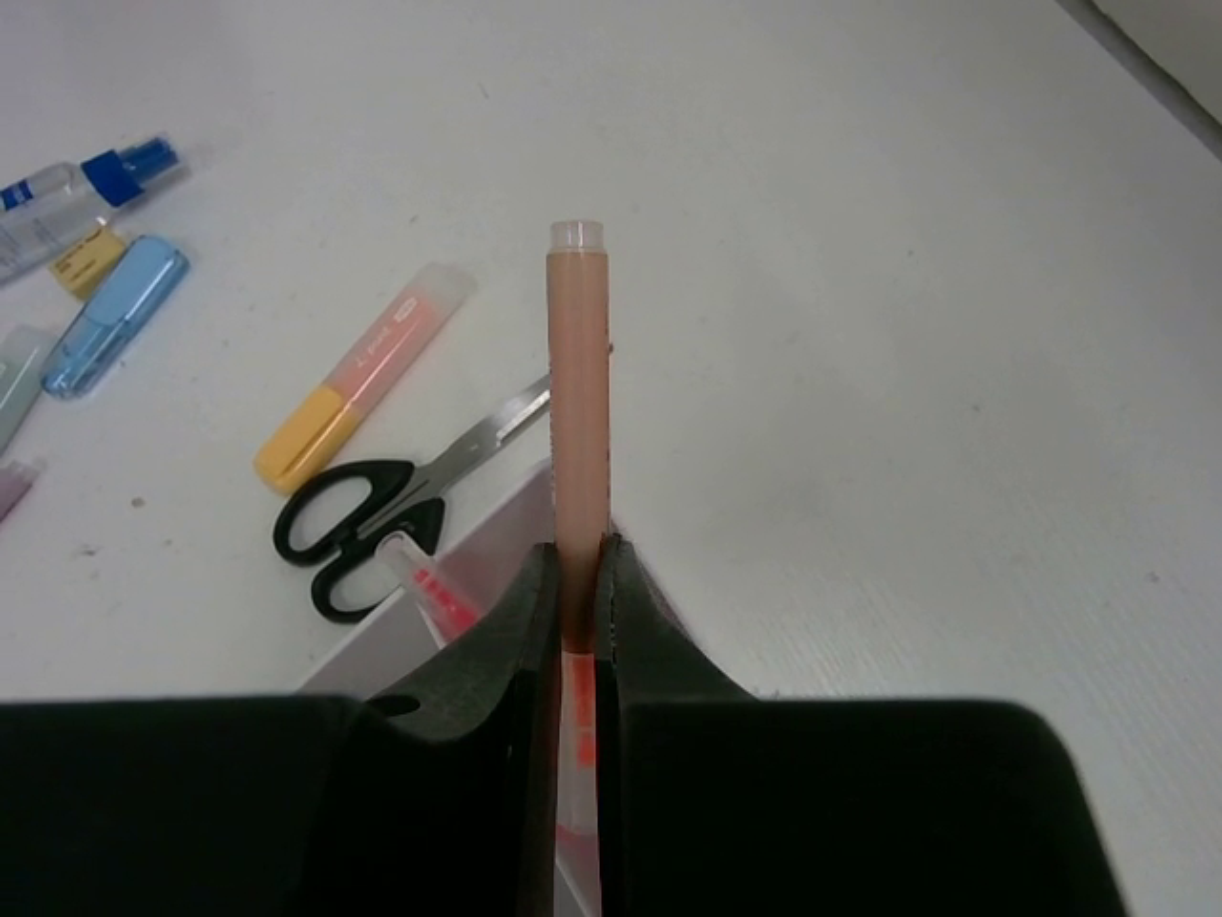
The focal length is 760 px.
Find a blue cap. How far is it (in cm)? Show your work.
Position in the image: (121, 172)
Opposite edges: (95, 188), (170, 143)
Size in pixels = √((170 - 95)² + (188 - 143)²) = 87 px
True size ≈ 4.0 cm
Distance from the camera = focal length · true size / size in pixels = 760 · 4.0 / 87 = 34.9 cm
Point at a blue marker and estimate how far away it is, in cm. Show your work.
Position in the image: (155, 266)
Opposite edges: (52, 394), (170, 244)
Size in pixels = √((170 - 52)² + (394 - 244)²) = 191 px
True size ≈ 8.4 cm
Distance from the camera = focal length · true size / size in pixels = 760 · 8.4 / 191 = 33.4 cm
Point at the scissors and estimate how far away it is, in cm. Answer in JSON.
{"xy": [405, 501], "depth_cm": 30.0}
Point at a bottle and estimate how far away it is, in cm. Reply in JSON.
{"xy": [58, 205], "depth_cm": 34.5}
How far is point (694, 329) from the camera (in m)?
0.321
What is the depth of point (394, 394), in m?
0.322
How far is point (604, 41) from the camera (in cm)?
38.3
